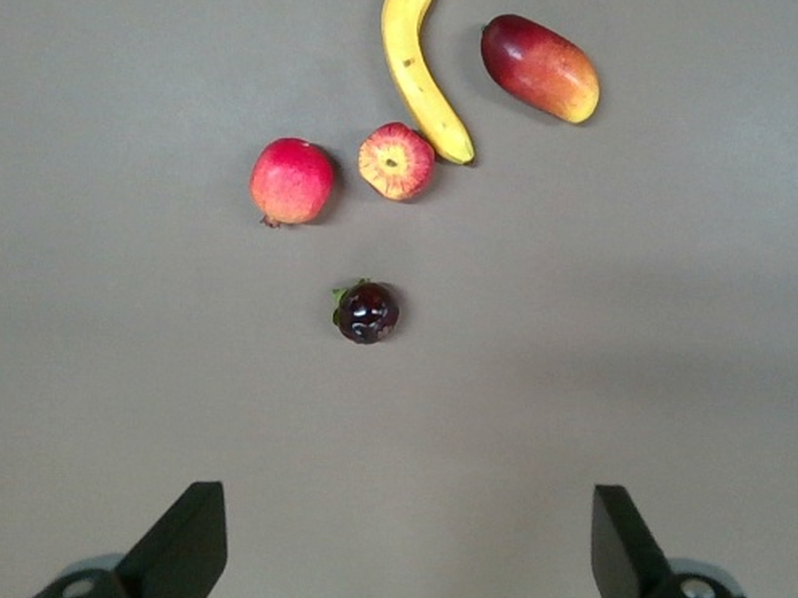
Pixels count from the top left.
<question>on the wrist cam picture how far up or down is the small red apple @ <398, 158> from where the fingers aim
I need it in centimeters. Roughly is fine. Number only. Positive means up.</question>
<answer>14</answer>
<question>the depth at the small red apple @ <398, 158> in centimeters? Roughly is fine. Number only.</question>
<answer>55</answer>
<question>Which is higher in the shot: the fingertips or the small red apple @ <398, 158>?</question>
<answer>the small red apple @ <398, 158></answer>
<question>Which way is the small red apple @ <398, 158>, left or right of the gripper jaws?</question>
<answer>left</answer>
